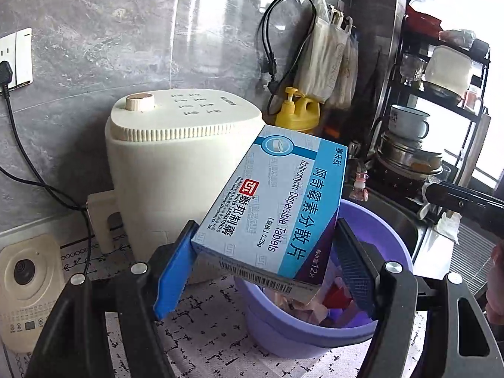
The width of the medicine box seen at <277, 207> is 60 mm.
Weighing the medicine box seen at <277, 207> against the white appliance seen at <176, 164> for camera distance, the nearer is the medicine box.
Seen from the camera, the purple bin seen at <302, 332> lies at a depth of 134 mm.
